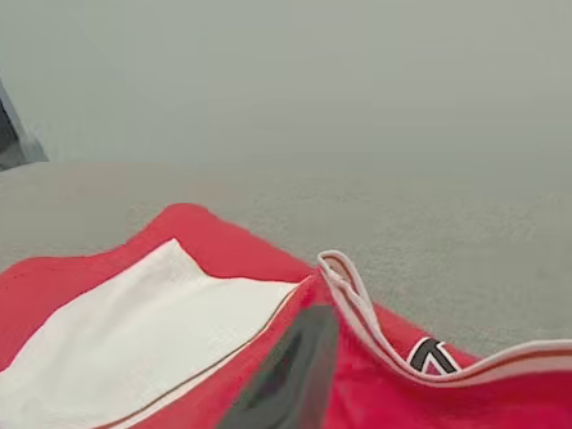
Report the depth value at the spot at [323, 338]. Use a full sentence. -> The range from the camera to the spot at [323, 338] is 9.8 cm.
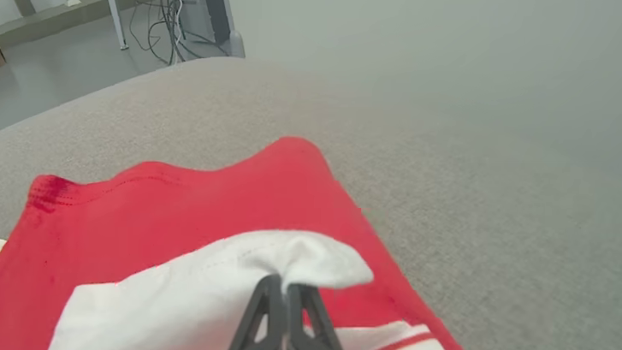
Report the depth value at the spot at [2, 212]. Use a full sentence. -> The range from the camera to the spot at [2, 212] is 27.8 cm.
